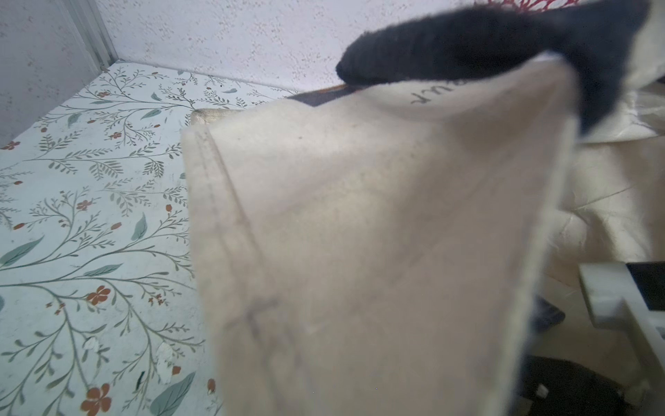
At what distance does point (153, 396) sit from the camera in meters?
0.168

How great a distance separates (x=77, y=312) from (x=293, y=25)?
0.476 metres

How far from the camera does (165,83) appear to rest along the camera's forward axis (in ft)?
1.333

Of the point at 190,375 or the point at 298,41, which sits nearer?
the point at 190,375

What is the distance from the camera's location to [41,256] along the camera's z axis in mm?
212

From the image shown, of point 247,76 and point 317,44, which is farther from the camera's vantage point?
point 247,76

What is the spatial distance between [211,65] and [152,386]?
50.0 cm

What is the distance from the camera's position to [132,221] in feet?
0.807

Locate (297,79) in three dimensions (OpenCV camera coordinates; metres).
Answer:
(-0.039, -0.246, 0.483)

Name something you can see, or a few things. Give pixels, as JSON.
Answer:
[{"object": "cloth", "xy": [359, 234]}]

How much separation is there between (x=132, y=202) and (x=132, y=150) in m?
0.086

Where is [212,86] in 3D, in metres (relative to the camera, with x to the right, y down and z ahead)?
(-0.188, -0.204, 0.425)

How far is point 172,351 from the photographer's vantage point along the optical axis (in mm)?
185

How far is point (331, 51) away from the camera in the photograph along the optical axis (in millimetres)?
445

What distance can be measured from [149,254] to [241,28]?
40.3 cm

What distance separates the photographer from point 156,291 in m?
0.209

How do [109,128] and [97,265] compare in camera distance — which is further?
[109,128]

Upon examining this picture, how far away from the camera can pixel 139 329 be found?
191mm
